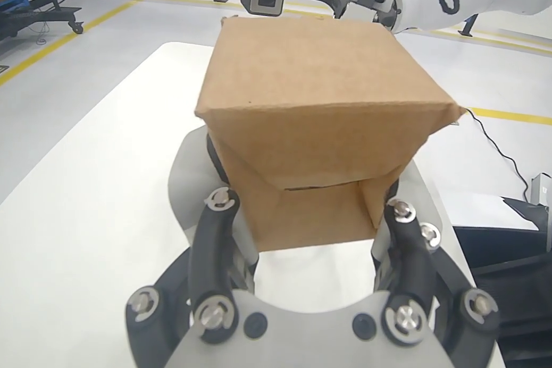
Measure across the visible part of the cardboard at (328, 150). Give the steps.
True span ≈ 10.6 cm
Endpoints: (328, 18), (329, 243)
Span in pixels = √((329 − 328)² + (243 − 18)²) = 225 px
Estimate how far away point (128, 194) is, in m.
0.33
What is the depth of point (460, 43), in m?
2.74
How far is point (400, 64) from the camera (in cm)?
9.5
